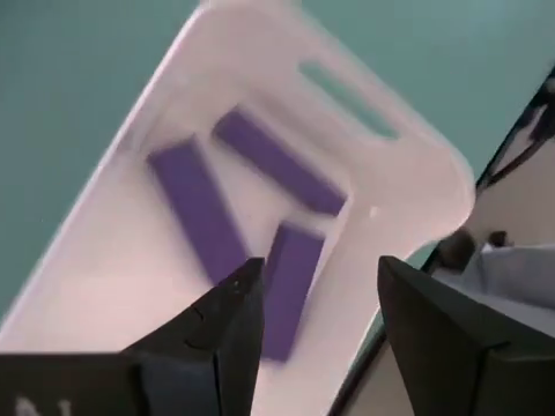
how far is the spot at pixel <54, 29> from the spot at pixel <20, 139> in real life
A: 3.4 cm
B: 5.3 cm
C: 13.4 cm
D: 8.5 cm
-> B
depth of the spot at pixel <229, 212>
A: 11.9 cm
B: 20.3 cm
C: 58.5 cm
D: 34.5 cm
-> B
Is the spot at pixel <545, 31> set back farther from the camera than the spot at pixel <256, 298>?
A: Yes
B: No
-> A
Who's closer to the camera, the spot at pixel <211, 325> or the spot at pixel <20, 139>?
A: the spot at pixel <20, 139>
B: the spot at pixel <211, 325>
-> B
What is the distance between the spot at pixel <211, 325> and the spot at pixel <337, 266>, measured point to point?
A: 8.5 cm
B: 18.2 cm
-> B
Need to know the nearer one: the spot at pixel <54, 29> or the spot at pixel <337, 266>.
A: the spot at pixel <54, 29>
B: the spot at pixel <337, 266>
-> A
